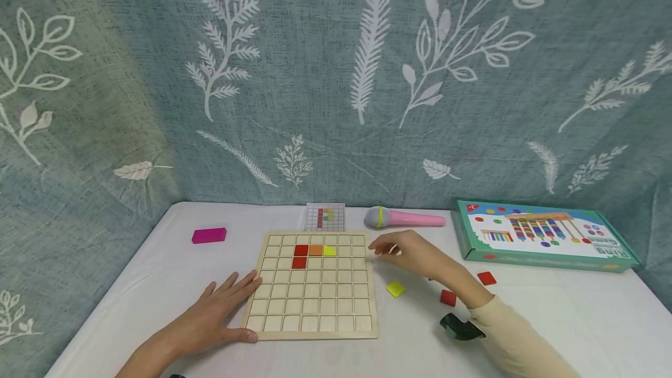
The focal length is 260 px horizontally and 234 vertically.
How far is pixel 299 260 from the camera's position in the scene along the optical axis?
0.507 metres

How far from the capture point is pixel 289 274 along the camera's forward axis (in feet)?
1.590

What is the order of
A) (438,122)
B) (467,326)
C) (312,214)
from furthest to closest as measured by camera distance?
(312,214), (438,122), (467,326)

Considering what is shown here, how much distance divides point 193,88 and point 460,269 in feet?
1.687

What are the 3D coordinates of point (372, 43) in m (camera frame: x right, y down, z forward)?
(0.036, -0.231, 0.374)

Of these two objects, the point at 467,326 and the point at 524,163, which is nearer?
the point at 467,326

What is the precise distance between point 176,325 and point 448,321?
382 mm

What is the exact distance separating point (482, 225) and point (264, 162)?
0.469 meters

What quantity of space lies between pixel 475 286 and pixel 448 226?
23.7 centimetres

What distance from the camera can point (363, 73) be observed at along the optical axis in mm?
403

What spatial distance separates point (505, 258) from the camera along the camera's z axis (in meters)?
0.509

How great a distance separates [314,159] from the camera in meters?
0.530

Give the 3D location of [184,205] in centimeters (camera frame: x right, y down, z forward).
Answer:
(-37.9, 4.5, 60.2)

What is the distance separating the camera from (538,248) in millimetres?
498

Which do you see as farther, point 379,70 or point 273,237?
point 273,237

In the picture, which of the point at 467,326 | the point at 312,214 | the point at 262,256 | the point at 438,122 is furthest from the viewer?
the point at 312,214

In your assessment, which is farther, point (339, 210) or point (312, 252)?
point (339, 210)

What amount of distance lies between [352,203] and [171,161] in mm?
405

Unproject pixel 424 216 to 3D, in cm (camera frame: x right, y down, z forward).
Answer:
(17.2, 7.1, 57.8)

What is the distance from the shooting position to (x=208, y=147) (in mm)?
501

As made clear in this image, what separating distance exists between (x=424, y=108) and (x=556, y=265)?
0.430m

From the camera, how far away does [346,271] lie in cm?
49.5

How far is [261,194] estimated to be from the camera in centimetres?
58.4
